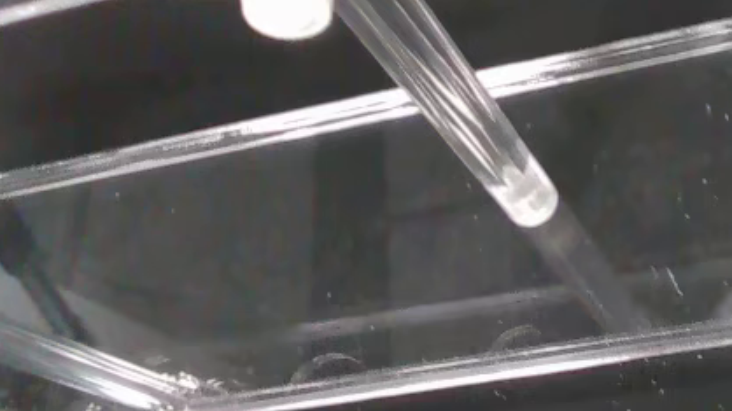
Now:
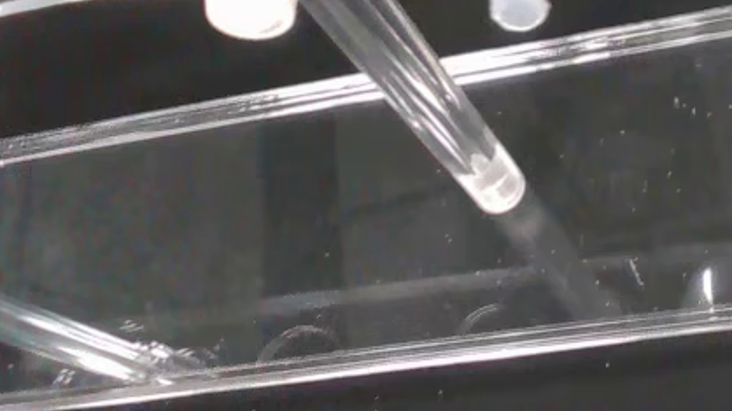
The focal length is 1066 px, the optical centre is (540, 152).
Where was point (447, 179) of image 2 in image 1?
[481, 192]
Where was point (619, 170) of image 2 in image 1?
[651, 181]
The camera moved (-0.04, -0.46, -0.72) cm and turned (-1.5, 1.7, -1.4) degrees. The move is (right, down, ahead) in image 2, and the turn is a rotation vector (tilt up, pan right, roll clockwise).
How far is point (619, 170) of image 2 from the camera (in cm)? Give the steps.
Match in image 1: (651, 181)
Lens distortion: small
With the camera's turn undone = (651, 181) rotated by (1.5, -1.7, 1.4) degrees = (619, 155)
Disparity in y = 155 - 170 = -15 px
Pixels from centre = 155 - 152 = 3 px
Depth = (focal length · move down - pixels from centre · move ahead) / disparity = (1066 · (-0.46) - 3 · (-0.72)) / (-15) = (-490.36 - (-2.16)) / (-15) = -488.2 / (-15) = 32.5 cm
